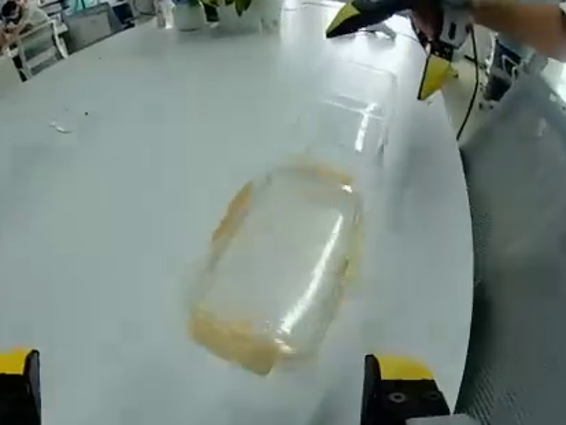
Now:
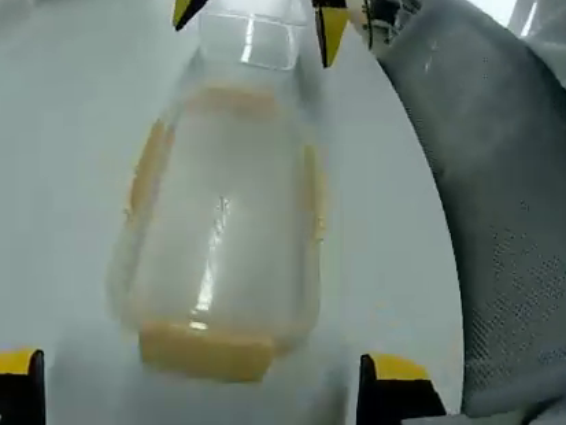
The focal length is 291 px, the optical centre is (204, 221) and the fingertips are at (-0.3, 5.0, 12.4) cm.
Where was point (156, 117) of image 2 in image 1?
[252, 175]
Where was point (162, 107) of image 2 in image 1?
[260, 167]
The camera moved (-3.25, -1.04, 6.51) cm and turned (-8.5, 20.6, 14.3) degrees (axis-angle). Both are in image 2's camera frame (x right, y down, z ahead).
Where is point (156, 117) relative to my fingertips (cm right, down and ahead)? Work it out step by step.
Match in image 1: (252, 175)
Lens distortion: too large to triangulate
Depth ≈ 21.7 cm
Right of the camera ≈ -3.7 cm
Down from the camera ≈ -8.2 cm
From the fingertips = (right, down, depth) - fingertips = (-3.7, -8.2, 21.7) - (-0.3, 5.0, 12.4) = (-3.4, -13.2, 9.3) cm
Between the fingers? no
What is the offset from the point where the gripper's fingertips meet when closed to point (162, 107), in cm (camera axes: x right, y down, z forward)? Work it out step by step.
Match in image 1: (260, 167)
Lens distortion: too large to triangulate
Depth ≈ 22.3 cm
Right of the camera ≈ -3.4 cm
Down from the camera ≈ -9.3 cm
From the fingertips = (right, down, depth) - fingertips = (-3.4, -9.3, 22.3) - (-0.3, 5.0, 12.4) = (-3.1, -14.3, 9.9) cm
Between the fingers? no
